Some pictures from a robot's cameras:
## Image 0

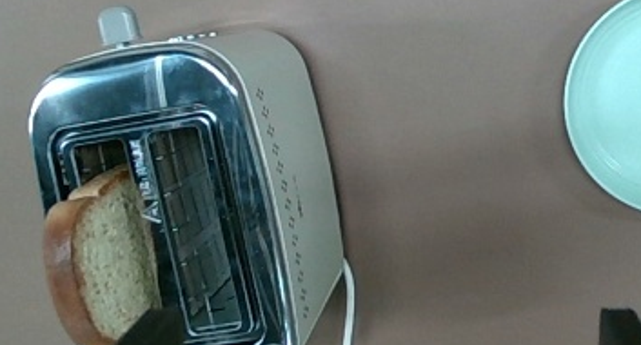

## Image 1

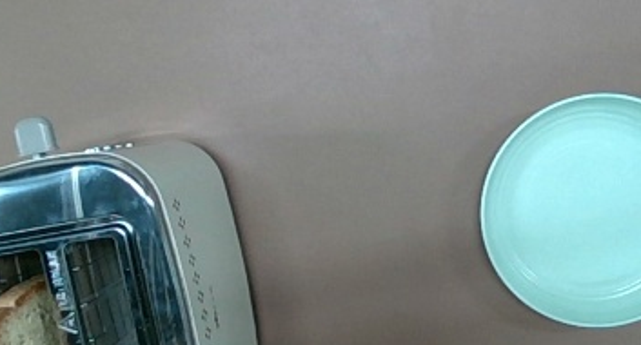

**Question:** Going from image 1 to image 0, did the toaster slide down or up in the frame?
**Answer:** Up.

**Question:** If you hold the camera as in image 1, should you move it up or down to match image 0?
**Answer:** Down.

